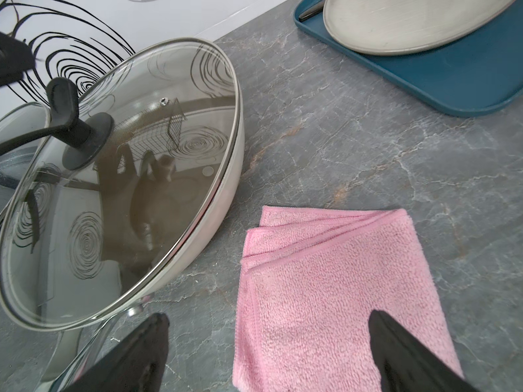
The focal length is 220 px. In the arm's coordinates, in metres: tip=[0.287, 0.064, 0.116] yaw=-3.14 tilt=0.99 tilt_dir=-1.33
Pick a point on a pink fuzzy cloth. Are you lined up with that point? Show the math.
Pink fuzzy cloth: pixel (319, 290)
Spot straight below the gripper: (312, 323)
Offset right in the picture ≈ 0.006 m
Offset up in the picture ≈ 0.023 m
Picture right, in the arm's axes = (cos(yaw), sin(yaw)) = (cos(-3.14), sin(-3.14)) = (-1.000, -0.002)
Picture up, in the arm's axes = (-sin(yaw), cos(yaw)) = (0.002, -1.000)
Move = offset right · picture right + offset up · picture up = 0.006 · (-1.000, -0.002) + 0.023 · (0.002, -1.000) = (-0.006, -0.023) m
Target = tip + move = (0.287, 0.064) + (-0.006, -0.023) = (0.281, 0.041) m
Distance to move = √((-0.006)² + (-0.023)²) = 0.024 m
Lined up (within 0.02 m)? 0.024 ≥ 0.02, so no
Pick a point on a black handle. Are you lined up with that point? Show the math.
Black handle: pixel (65, 106)
Spot straight below the gripper: (312, 323)
Offset right in the picture ≈ -0.180 m
Offset up in the picture ≈ 0.155 m
Picture right, in the arm's axes = (cos(yaw), sin(yaw)) = (cos(-3.14), sin(-3.14)) = (-1.000, -0.002)
Picture up, in the arm's axes = (-sin(yaw), cos(yaw)) = (0.002, -1.000)
Move = offset right · picture right + offset up · picture up = -0.180 · (-1.000, -0.002) + 0.155 · (0.002, -1.000) = (0.180, -0.155) m
Target = tip + move = (0.287, 0.064) + (0.180, -0.155) = (0.467, -0.091) m
Distance to move = √(0.180² + (-0.155)²) = 0.238 m
Lined up (within 0.02 m)? 0.238 ≥ 0.02, so no
